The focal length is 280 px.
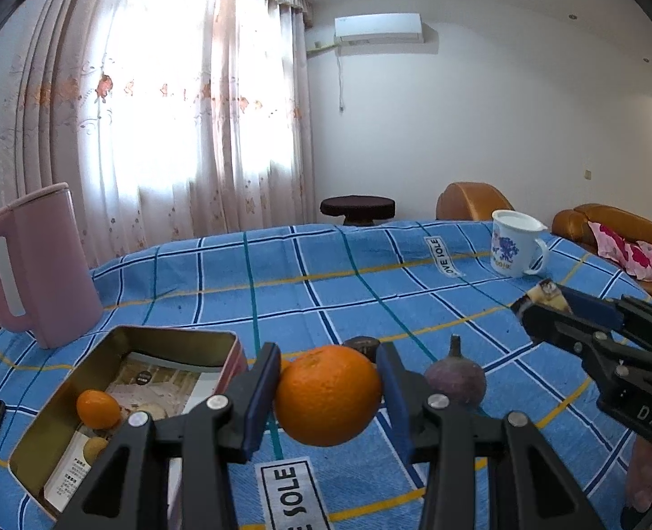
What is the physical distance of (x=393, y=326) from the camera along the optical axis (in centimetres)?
29.2

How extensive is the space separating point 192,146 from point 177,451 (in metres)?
1.458

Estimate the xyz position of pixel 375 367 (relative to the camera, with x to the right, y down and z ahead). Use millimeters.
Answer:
(21, 44, 111)

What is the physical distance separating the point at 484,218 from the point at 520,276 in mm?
959

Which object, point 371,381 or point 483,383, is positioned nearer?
point 371,381

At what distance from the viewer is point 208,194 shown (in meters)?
1.308

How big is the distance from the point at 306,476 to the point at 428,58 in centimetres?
286.2

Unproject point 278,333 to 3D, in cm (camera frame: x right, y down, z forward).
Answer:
(-5.2, 7.3, 28.9)

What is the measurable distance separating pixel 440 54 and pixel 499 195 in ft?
5.456

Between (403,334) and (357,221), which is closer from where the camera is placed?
(403,334)

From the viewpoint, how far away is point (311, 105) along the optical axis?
93.01 inches

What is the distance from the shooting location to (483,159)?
210.0cm

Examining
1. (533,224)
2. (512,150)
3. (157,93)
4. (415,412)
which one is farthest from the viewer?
(512,150)

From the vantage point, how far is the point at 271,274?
0.402 m

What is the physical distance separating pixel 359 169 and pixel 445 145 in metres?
0.852

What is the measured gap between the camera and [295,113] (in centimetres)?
210.6

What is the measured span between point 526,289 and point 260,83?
2004mm

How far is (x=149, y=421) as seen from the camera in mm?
61

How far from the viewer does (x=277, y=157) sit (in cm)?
201.7

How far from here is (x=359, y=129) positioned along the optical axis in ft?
7.736

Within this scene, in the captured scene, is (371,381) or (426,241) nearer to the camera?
(371,381)

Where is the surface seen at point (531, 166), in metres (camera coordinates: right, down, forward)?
(1.942, -0.964, 1.956)

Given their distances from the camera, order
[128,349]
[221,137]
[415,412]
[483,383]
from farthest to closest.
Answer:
[221,137] → [128,349] → [483,383] → [415,412]
